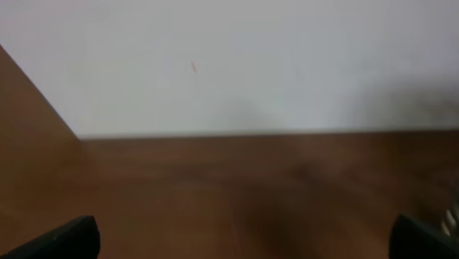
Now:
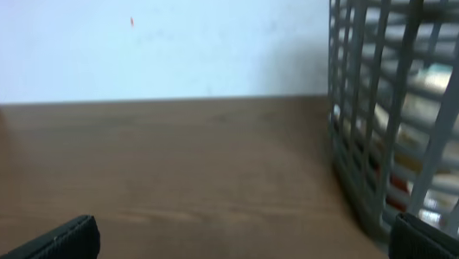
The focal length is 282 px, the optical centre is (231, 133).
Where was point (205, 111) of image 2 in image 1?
[277, 158]
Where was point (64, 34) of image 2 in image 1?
[125, 80]
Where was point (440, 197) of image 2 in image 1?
out of view
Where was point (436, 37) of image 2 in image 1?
out of view
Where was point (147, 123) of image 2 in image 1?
[218, 177]
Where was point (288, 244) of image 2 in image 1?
out of view
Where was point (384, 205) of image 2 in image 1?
out of view
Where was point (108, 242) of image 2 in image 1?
on the gripper
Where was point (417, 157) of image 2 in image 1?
out of view
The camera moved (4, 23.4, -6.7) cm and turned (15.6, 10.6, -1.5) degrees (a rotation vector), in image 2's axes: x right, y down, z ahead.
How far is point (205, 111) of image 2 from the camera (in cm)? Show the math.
Match in image 1: (277, 158)
Lens distortion: small
With the camera's turn undone = (277, 158) rotated by (-15.6, -10.6, 1.5) degrees = (224, 239)
Disparity in y = 239 − 111 = 128 px
Pixels from centre = 239 − 133 = 106 px
Depth = (focal length × move down − pixels from centre × move ahead) / disparity = (282 × 23.4 − 106 × (-6.7)) / 128 = (6598.8 − (-710.2)) / 128 = 7309 / 128 = 57.1 cm
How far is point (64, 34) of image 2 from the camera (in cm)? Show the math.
Match in image 1: (125, 80)
Lens distortion: small
With the camera's turn undone = (125, 80) rotated by (-15.6, -10.6, 1.5) degrees = (63, 153)
Disparity in y = 153 − 34 = 119 px
Pixels from centre = 153 − 133 = 20 px
Depth = (focal length × move down − pixels from centre × move ahead) / disparity = (282 × 23.4 − 20 × (-6.7)) / 119 = (6598.8 − (-134)) / 119 = 6732.8 / 119 = 56.6 cm
